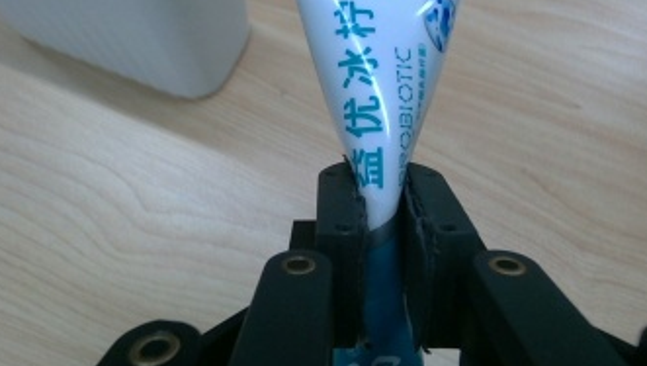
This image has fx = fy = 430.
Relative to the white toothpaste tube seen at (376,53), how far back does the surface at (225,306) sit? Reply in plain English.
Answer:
14.3 cm, approximately.
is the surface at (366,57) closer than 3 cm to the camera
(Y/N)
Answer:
N.
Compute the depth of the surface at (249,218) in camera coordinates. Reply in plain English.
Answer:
About 23.5 cm.
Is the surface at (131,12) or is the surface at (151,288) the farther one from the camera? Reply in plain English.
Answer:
The surface at (151,288) is further.
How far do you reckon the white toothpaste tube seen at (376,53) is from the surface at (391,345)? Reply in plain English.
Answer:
My estimate is 6.1 cm.
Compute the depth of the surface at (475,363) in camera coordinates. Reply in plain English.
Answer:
About 7.0 cm.
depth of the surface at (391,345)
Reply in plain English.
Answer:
Around 9.3 cm.
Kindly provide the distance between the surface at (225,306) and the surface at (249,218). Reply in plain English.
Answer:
The distance is about 4.7 cm.
